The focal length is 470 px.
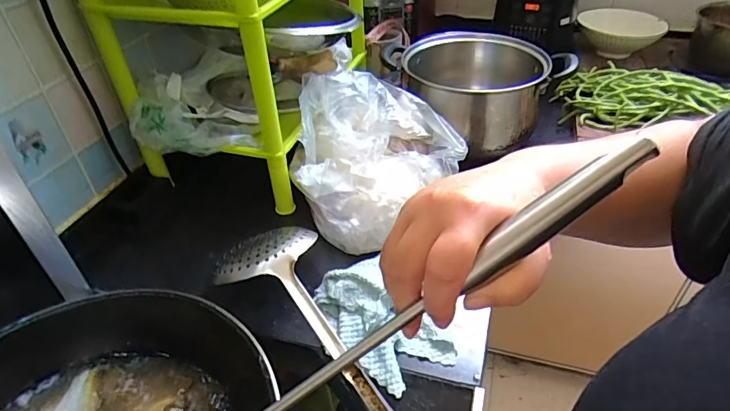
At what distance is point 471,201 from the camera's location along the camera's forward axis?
9.68 inches

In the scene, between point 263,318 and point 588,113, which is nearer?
point 263,318

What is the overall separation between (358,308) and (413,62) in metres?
0.565

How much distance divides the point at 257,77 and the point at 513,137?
1.428 feet

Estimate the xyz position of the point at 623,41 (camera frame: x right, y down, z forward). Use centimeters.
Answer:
(58.6, -37.1, 103.9)

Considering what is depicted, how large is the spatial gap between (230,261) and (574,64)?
0.616 m

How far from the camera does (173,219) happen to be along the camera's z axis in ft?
2.523

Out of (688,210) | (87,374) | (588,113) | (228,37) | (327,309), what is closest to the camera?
(688,210)

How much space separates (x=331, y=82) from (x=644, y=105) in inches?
22.49

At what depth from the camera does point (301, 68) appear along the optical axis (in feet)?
2.776

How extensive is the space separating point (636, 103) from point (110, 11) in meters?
0.866

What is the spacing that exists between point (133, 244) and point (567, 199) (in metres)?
0.649

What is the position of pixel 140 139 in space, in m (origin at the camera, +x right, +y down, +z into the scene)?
(-0.318, -0.094, 0.666)

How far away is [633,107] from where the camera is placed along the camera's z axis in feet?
2.738

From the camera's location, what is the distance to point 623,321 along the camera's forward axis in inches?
51.76

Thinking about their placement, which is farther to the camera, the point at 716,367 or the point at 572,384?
the point at 572,384

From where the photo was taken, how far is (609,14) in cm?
113.0

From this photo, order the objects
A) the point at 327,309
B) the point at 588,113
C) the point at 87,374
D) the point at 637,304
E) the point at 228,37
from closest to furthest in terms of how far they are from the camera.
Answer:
the point at 87,374
the point at 327,309
the point at 228,37
the point at 588,113
the point at 637,304

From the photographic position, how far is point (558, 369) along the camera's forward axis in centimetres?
133.3

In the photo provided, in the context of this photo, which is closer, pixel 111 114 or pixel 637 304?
pixel 111 114

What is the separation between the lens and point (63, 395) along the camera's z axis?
41.5 centimetres

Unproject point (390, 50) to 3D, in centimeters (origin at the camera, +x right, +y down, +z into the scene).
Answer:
(4.9, -29.4, 87.6)

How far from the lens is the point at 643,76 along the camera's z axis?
0.873m
